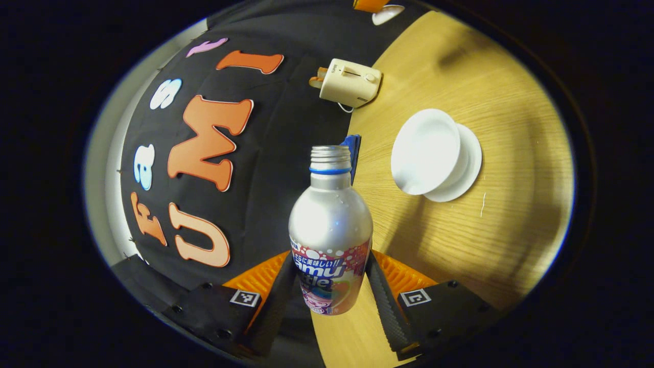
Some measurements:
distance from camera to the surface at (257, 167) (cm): 52
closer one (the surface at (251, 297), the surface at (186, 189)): surface at (251, 297)
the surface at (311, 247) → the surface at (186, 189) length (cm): 65
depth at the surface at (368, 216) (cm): 11
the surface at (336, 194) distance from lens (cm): 10
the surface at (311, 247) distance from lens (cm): 10
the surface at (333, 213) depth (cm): 10
